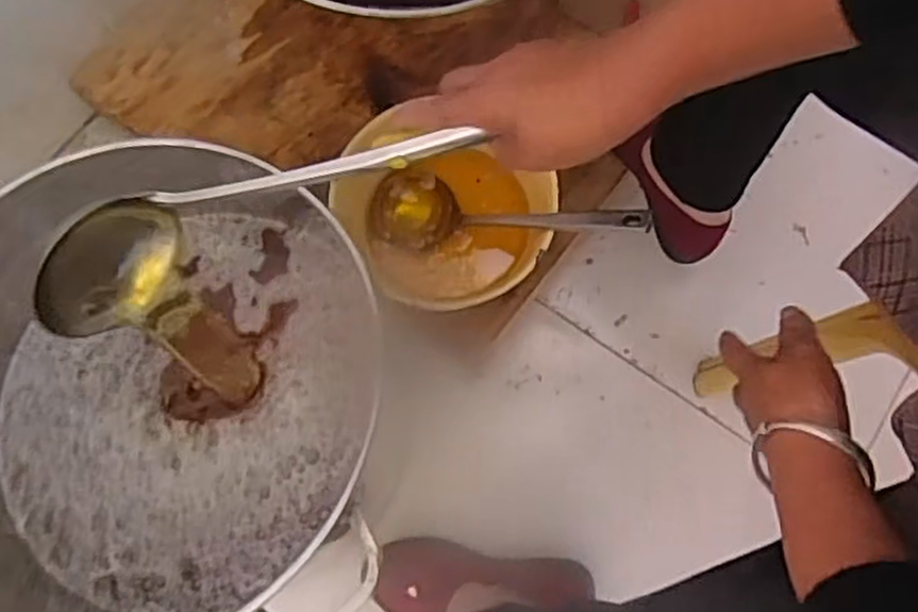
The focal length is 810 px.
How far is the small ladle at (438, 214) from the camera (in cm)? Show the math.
Opposite edges: (381, 181), (646, 229)
Real span: about 26.5 cm
Span in the image = sqrt((646 - 381)^2 + (229 - 181)^2) = 269 px
Distance from the camera = focal length * real span / span in the image = 810 * 26.5 / 269 = 79.8 cm
